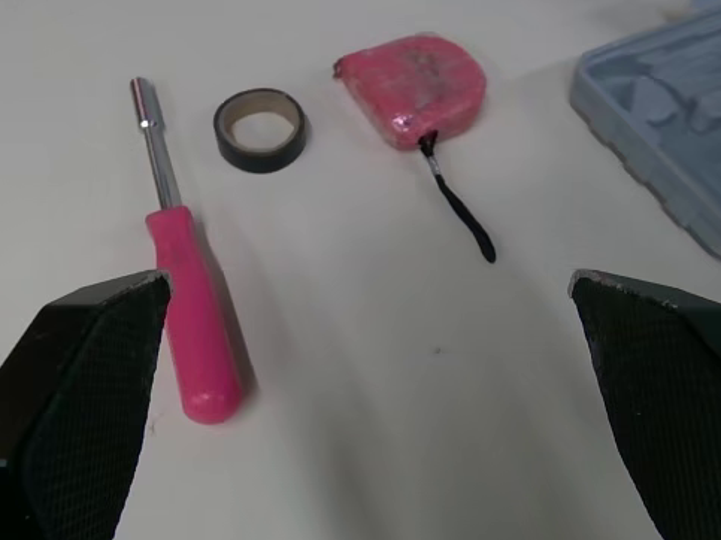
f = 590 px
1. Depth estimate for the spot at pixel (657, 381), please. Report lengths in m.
around 0.082m
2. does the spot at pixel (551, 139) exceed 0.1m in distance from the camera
yes
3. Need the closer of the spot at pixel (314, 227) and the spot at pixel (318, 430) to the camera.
the spot at pixel (318, 430)
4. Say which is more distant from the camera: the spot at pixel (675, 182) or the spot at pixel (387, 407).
the spot at pixel (675, 182)
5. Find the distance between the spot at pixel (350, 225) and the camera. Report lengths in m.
around 0.246m
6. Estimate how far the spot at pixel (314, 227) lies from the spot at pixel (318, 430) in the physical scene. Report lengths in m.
around 0.084m
